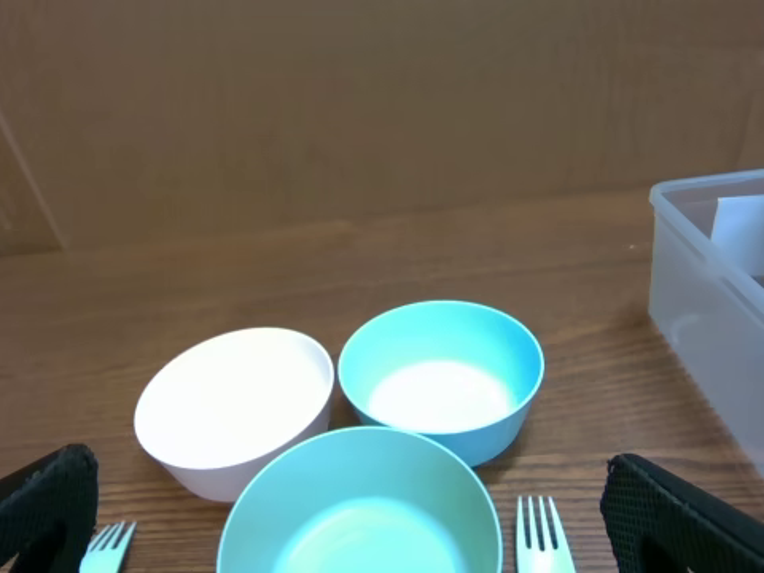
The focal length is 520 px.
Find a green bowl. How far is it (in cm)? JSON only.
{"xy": [370, 502], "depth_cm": 27.3}
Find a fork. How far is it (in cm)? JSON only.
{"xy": [107, 548], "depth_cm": 27.0}
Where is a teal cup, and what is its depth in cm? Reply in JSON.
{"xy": [443, 358], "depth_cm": 36.9}
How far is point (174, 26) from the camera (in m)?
0.51
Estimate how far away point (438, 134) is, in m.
0.56
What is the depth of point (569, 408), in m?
0.32
